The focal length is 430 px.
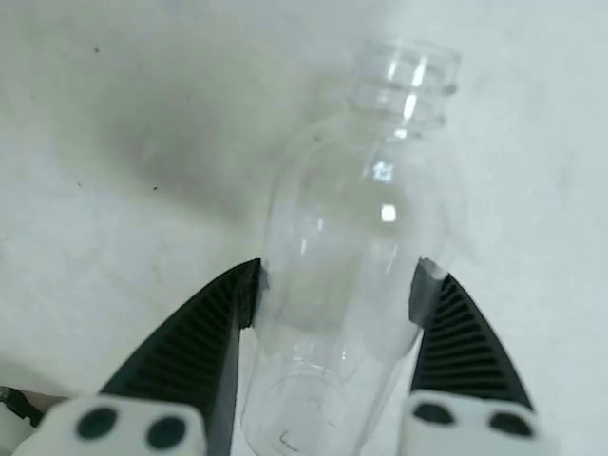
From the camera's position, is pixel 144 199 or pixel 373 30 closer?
pixel 373 30

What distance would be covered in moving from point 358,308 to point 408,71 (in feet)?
0.231

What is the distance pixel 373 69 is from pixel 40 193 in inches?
4.53

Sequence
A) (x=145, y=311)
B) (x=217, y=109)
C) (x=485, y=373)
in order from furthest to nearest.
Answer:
(x=145, y=311) → (x=217, y=109) → (x=485, y=373)

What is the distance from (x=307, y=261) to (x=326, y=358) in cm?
3.6

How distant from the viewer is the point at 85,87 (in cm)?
12.2

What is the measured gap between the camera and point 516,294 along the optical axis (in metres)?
0.134

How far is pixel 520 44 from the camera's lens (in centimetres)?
10.0

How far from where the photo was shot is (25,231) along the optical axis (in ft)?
0.500

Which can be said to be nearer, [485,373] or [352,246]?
[485,373]

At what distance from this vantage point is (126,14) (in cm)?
11.0

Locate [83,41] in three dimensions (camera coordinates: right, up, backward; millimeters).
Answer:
(-61, 50, -115)

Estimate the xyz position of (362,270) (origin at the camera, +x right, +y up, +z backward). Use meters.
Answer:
(0.015, -0.013, -0.129)

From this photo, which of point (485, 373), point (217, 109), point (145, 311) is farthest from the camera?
point (145, 311)

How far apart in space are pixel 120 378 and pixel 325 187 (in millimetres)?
69

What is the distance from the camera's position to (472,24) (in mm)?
99

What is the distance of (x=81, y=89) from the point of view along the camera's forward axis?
122mm

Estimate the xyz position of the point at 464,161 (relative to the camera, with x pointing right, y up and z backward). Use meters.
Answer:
(0.041, 0.018, -0.115)

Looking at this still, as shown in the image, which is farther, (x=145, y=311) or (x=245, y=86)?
(x=145, y=311)

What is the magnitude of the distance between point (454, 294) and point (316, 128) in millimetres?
58

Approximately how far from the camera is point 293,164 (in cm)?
12.2

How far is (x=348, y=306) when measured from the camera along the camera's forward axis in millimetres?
135
